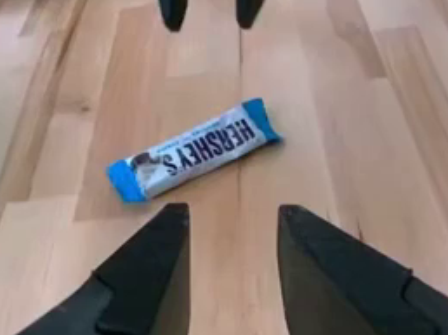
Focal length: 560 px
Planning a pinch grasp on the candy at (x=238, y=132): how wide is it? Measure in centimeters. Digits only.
2.3
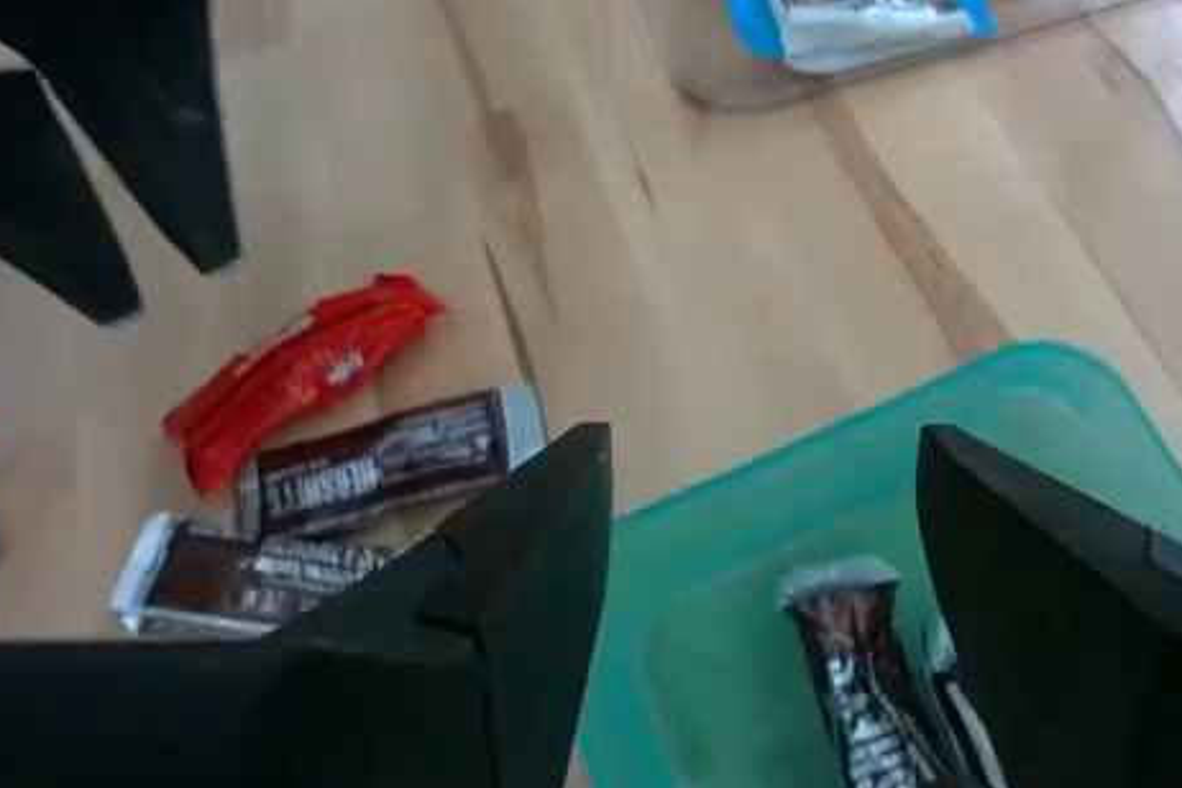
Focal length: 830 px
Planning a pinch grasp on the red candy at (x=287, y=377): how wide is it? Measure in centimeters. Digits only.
2.4
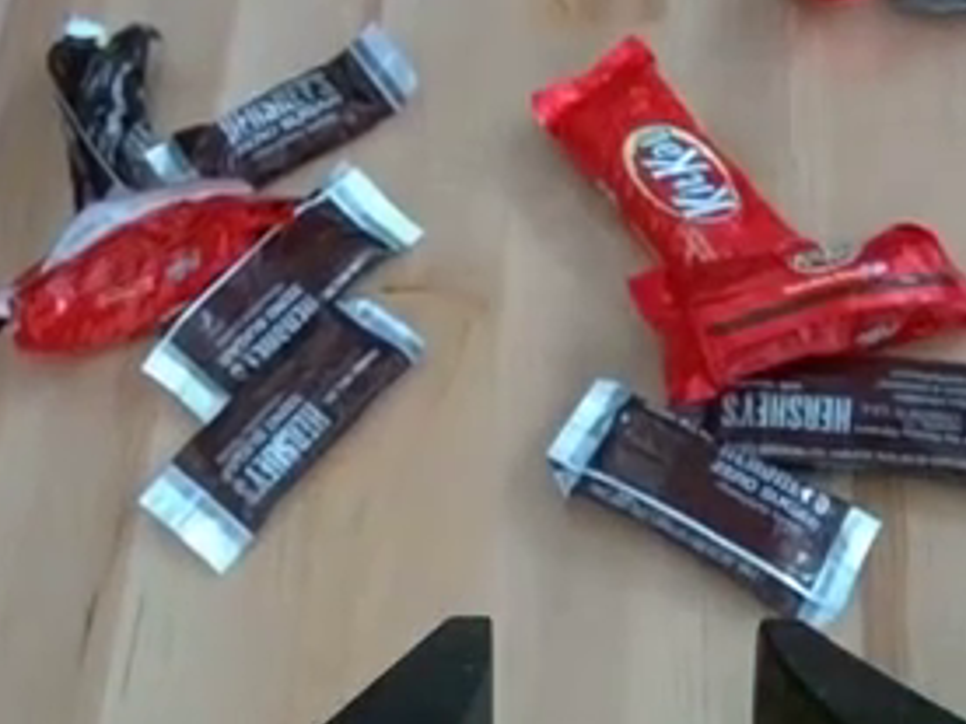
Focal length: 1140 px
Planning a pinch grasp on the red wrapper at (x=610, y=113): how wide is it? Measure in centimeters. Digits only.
2.8
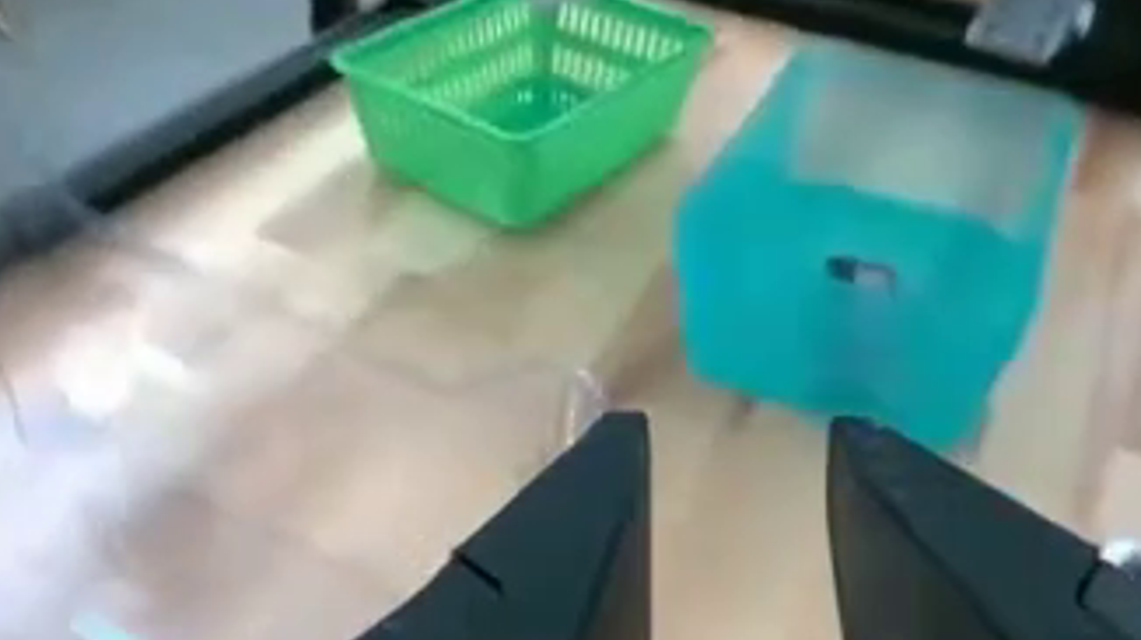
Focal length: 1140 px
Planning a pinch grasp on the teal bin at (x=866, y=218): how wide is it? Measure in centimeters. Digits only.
12.7
